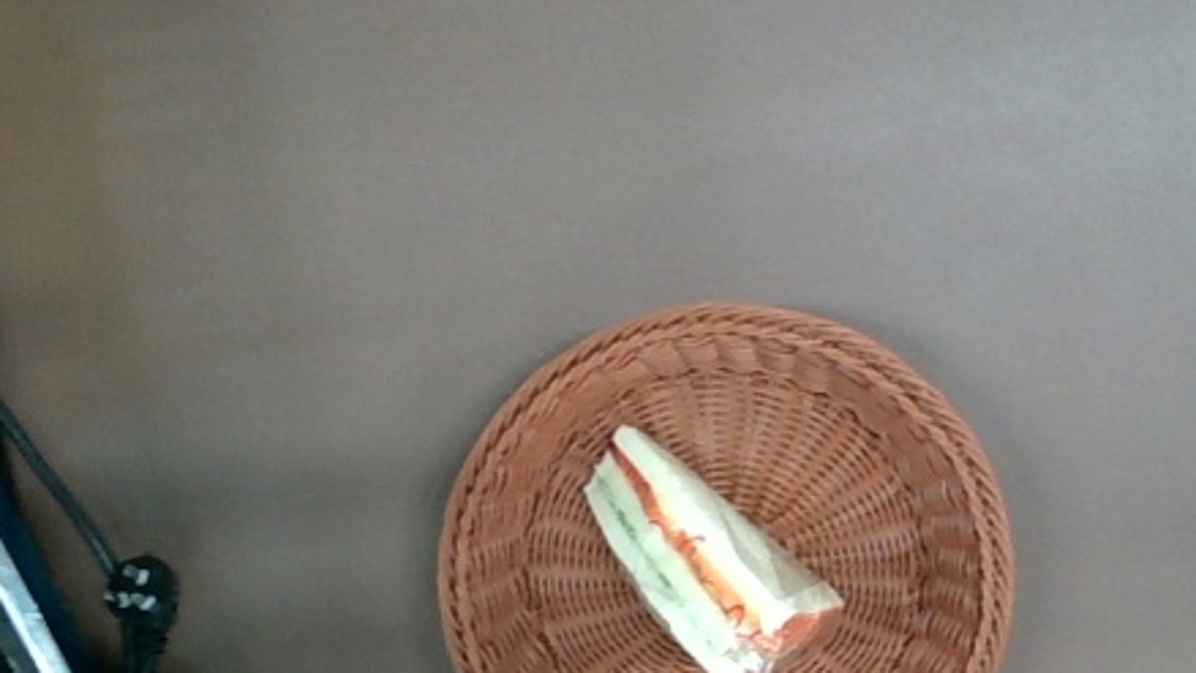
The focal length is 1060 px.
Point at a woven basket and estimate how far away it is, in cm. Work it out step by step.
Position in the image: (884, 472)
Opposite edges: (437, 577), (1012, 577)
Span in pixels = 1012 - 437 = 575 px
Real span ≈ 29.5 cm
Depth = focal length × real span / span in pixels = 1060 × 29.5 / 575 = 54.4 cm
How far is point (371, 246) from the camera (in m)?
0.565
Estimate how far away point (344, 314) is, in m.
0.572
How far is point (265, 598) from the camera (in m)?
0.607
